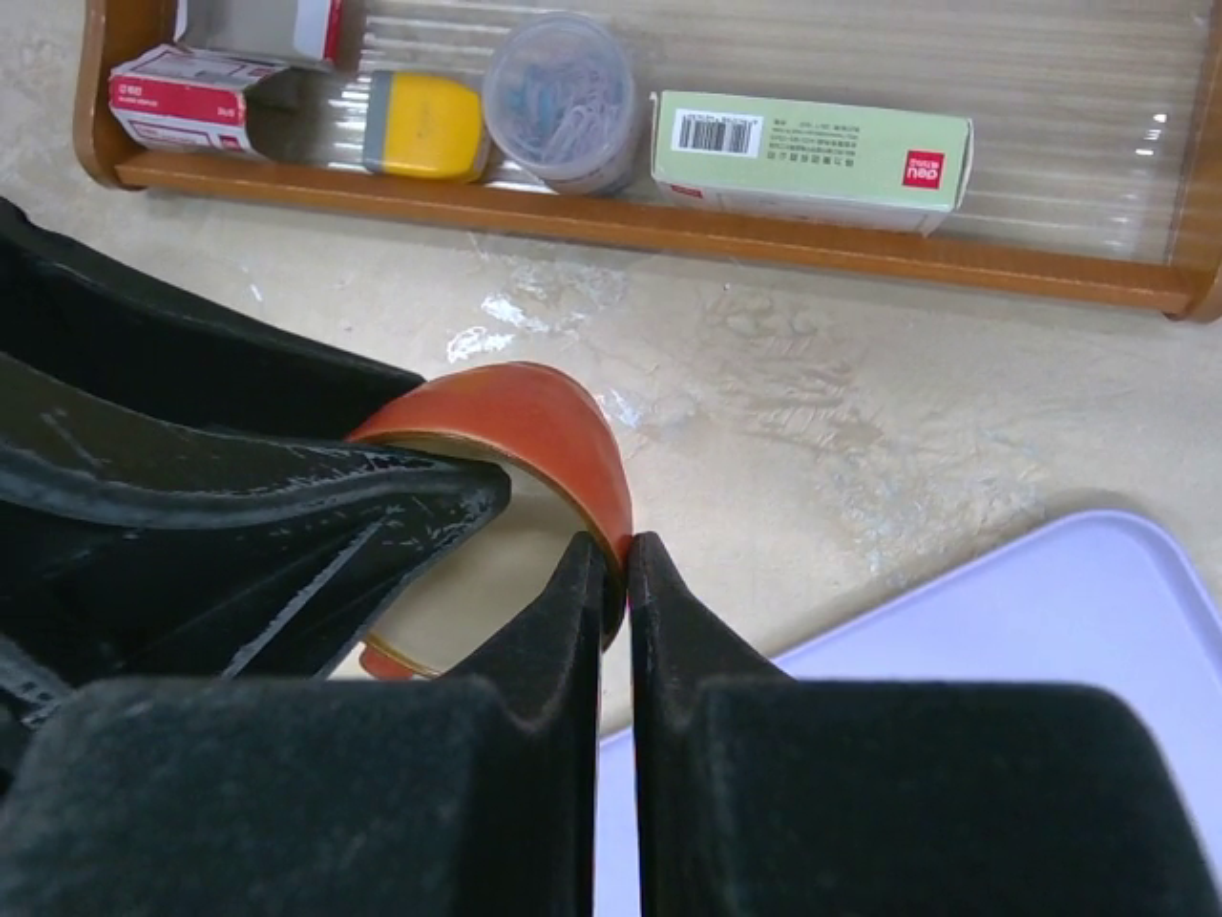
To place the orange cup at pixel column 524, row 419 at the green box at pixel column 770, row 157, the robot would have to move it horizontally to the right in the image.
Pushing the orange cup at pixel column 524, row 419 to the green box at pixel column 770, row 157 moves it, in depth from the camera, farther
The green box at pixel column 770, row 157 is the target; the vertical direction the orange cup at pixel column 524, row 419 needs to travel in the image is up.
